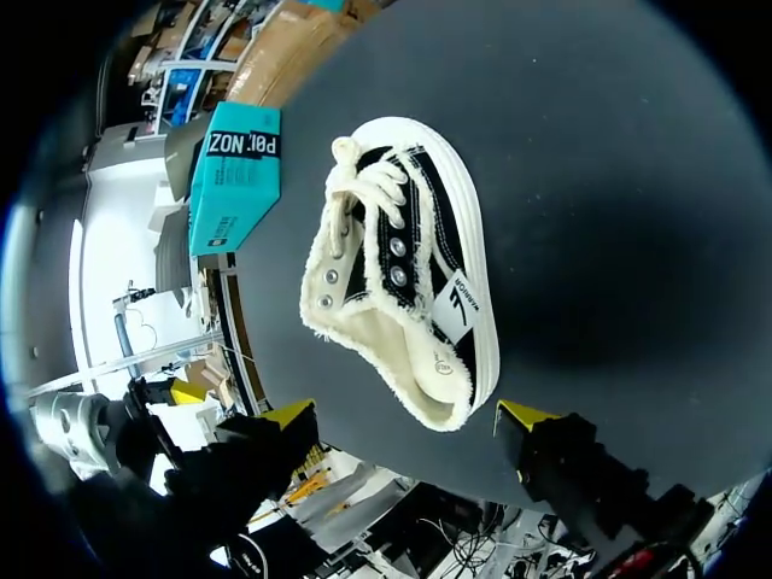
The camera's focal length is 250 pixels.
Looking at the picture, what's the actual width of the shoe, in meters? Answer: 0.131 m
Which is farther out, the shoe or the shoebox at <234, 187>? Answer: the shoebox
